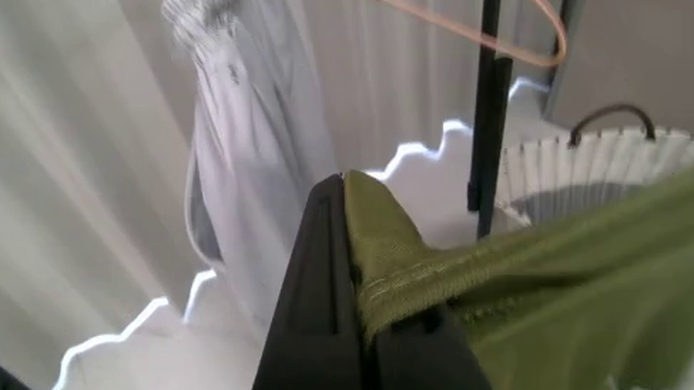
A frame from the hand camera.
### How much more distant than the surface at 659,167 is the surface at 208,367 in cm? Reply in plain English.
The surface at 208,367 is more remote from the camera than the surface at 659,167 by 19.4 cm.

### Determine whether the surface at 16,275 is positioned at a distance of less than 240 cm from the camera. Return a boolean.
true

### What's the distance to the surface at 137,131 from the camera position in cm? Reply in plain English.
From the viewpoint of this photo, the surface at 137,131 is 101.4 cm away.

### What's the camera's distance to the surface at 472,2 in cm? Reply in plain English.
From the lens, the surface at 472,2 is about 140.7 cm away.

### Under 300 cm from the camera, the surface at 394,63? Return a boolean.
true

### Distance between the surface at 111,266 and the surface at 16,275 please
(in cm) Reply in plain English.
The direct distance between the surface at 111,266 and the surface at 16,275 works out to 21.8 cm.

